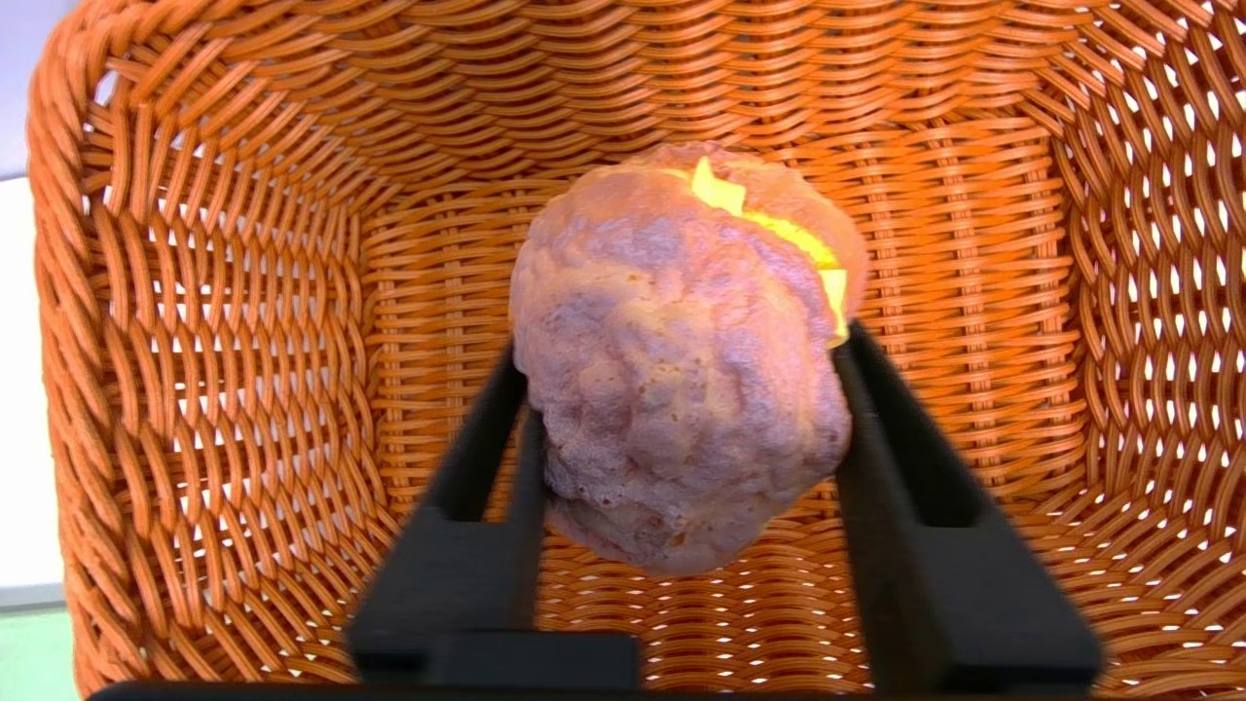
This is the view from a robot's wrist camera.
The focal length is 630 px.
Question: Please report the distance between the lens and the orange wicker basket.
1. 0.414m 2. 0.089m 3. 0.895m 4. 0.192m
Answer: 4

